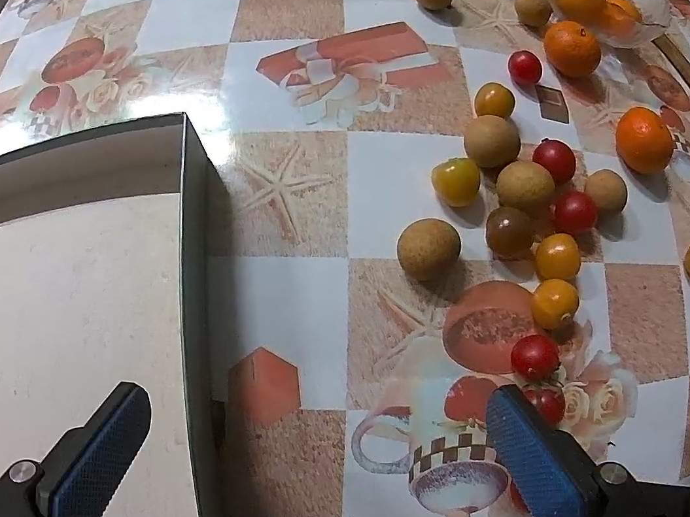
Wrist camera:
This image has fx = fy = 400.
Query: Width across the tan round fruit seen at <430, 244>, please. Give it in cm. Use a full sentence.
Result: The physical width of the tan round fruit seen at <430, 244> comes out to 2.6 cm.
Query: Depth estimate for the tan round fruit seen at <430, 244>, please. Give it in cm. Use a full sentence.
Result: The tan round fruit seen at <430, 244> sits 15.1 cm from the camera.
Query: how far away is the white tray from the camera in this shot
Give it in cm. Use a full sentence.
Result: The picture puts the white tray at a depth of 17.3 cm.
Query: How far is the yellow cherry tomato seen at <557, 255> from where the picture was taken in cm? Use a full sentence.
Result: As far as I can tell, the yellow cherry tomato seen at <557, 255> is 15.4 cm from the camera.
